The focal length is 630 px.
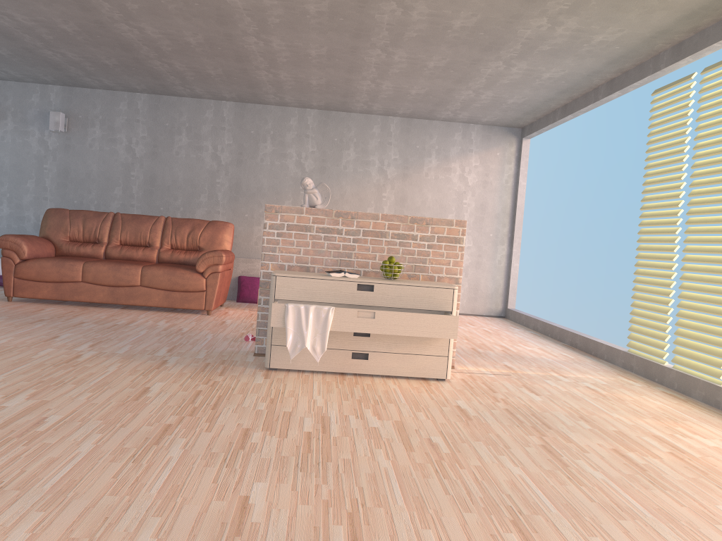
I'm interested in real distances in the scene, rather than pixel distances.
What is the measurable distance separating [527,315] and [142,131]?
5.21 metres

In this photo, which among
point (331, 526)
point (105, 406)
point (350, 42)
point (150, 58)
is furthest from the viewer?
point (150, 58)

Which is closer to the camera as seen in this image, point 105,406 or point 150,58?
point 105,406

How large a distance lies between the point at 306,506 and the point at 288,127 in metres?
6.47

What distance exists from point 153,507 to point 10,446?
77cm

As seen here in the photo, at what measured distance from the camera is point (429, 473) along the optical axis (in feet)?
7.72

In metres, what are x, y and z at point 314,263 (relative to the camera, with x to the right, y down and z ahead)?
(-0.33, -0.05, 4.34)

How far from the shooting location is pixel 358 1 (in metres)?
4.24

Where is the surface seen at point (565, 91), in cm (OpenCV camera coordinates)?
(200, -175, 611)

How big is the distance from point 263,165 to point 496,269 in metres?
3.29

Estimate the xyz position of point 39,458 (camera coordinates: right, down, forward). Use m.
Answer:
(-1.13, 0.66, 2.20)

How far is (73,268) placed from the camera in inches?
240

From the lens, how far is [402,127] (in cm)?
797

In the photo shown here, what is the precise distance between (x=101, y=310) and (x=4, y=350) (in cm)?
212

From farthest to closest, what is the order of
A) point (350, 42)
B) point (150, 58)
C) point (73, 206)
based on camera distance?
point (73, 206), point (150, 58), point (350, 42)

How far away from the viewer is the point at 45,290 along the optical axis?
6083mm

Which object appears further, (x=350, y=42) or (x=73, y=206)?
(x=73, y=206)

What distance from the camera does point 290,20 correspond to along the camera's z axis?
4.72 meters

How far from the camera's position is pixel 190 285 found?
616 centimetres

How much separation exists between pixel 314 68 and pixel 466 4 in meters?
2.19

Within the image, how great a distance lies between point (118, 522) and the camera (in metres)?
1.77

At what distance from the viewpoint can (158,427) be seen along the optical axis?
8.64ft

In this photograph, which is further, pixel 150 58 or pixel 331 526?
pixel 150 58
